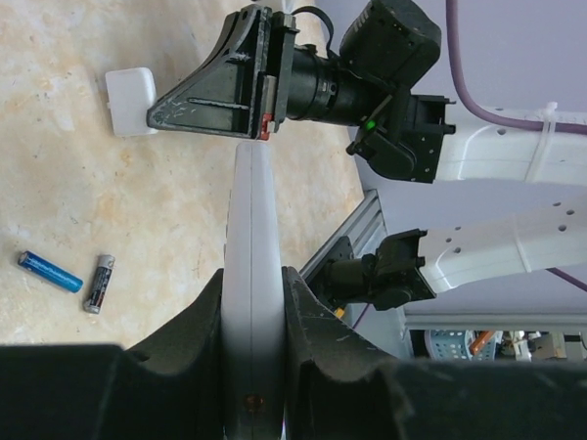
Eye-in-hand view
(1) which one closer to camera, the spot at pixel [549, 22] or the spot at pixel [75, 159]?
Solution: The spot at pixel [75, 159].
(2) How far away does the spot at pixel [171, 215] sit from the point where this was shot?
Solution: ~36.8 centimeters.
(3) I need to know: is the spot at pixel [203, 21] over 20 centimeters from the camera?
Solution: Yes.
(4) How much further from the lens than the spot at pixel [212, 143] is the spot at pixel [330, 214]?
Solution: ~23.7 centimeters.
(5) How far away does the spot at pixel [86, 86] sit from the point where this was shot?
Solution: ~30.6 centimeters.
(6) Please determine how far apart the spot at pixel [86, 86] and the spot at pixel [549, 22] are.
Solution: ~66.8 centimeters.
